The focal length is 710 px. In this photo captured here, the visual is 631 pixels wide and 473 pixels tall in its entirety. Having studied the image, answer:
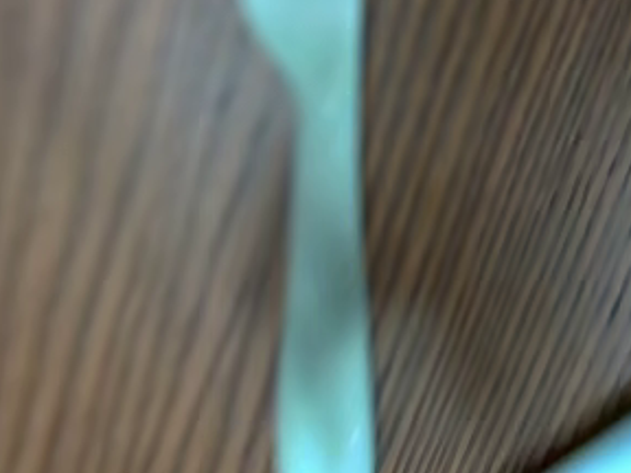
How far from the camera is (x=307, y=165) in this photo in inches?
5.59

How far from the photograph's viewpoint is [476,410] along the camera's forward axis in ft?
0.501

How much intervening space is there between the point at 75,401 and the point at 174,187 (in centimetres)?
5.9

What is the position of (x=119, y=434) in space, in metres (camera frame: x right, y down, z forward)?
(-0.046, 0.047, 0.167)

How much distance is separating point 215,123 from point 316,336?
4.9 centimetres

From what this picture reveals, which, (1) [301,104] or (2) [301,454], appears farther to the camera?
(2) [301,454]

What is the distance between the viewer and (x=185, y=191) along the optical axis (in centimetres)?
14.7

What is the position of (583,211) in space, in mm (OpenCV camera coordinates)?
(52, -5, 137)

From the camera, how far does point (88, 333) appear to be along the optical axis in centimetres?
16.0

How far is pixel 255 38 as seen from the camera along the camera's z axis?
5.35 inches

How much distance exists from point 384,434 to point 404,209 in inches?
2.05

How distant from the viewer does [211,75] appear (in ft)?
0.457

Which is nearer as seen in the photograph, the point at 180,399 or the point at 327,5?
the point at 327,5

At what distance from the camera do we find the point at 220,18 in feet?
0.446

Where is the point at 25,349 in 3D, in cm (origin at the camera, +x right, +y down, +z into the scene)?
(-6.7, 2.6, 16.4)

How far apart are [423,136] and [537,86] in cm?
2.3

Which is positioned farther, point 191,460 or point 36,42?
point 191,460

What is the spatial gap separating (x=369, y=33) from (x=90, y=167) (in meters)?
0.063

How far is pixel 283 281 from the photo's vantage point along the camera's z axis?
0.150 m

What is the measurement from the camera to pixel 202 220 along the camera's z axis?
5.84 inches
